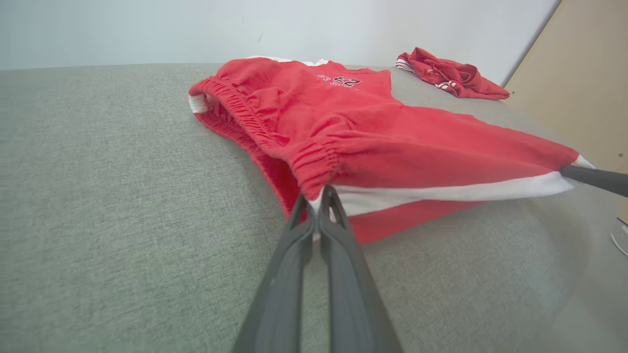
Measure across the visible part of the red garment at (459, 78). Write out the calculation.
True size ≈ 26.1 cm
Opposite edges: (398, 58), (508, 95)
Apparent size = √((508 - 398)² + (95 - 58)²) = 116 px
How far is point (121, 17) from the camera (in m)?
0.380
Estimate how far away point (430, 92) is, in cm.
41.0
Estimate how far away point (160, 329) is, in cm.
11.1
